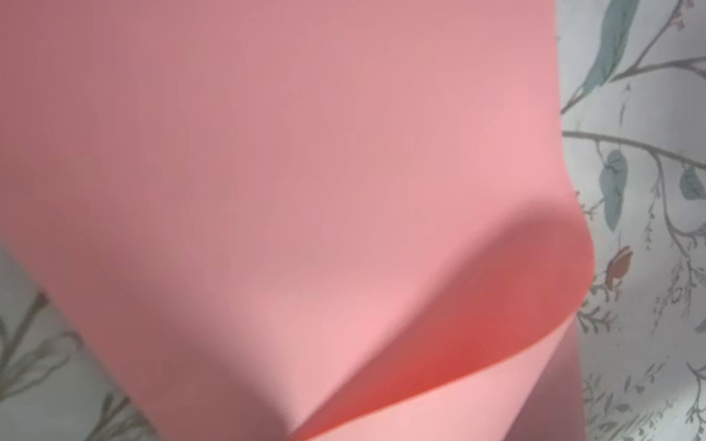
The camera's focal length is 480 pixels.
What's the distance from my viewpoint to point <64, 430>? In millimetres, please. Approximately 68 millimetres.
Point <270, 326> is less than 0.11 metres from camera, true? yes
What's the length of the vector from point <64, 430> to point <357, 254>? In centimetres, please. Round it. I get 5 centimetres.
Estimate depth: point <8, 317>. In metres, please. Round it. Roughly 0.06 metres.
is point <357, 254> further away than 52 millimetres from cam yes
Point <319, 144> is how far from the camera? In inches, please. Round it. 3 inches from the camera.
